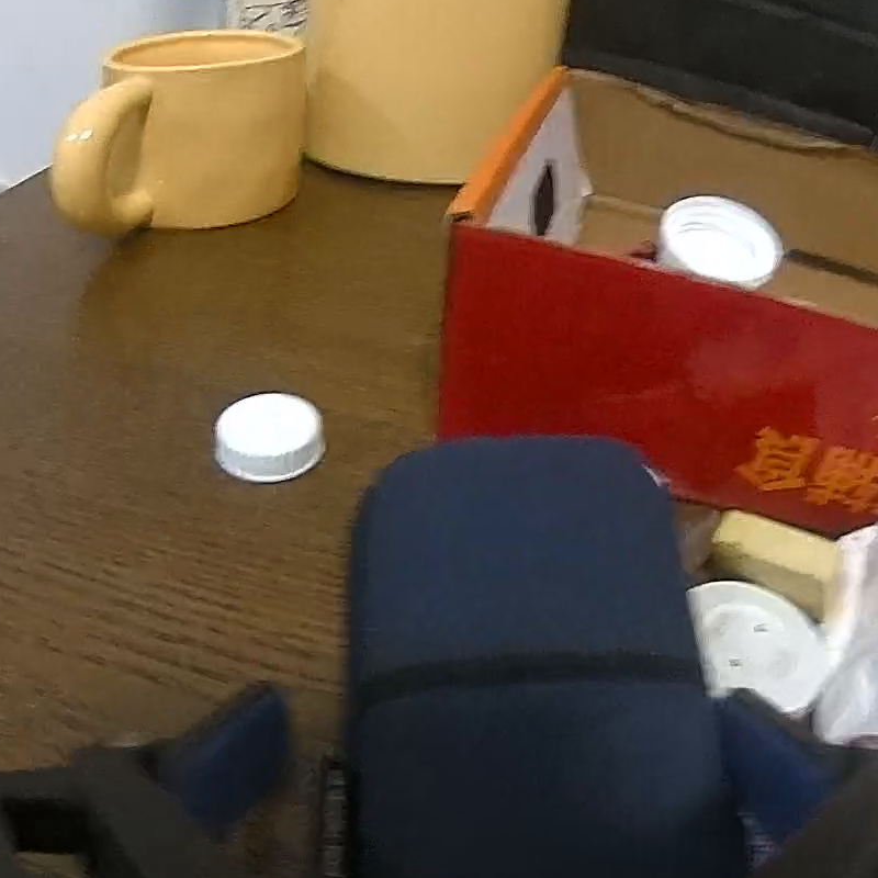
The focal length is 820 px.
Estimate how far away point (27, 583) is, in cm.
17.7
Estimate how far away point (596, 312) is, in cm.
19.4
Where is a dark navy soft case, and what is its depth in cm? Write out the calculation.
Location: (527, 644)
Edge pixels: (346, 681), (705, 681)
Apparent size = 705 - 346 = 359 px
Real size: about 6.6 cm
Depth = focal length * real size / apparent size = 820 * 6.6 / 359 = 15.1 cm
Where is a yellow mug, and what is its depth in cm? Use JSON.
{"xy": [191, 130], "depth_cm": 29.8}
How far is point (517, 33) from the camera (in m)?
0.355
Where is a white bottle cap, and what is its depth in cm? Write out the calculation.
Location: (271, 436)
Edge pixels: (213, 438), (325, 438)
Apparent size = 325 - 213 = 112 px
Real size: about 3.1 cm
Depth = focal length * real size / apparent size = 820 * 3.1 / 112 = 22.7 cm
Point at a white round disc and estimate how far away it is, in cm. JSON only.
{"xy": [755, 644], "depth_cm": 18.1}
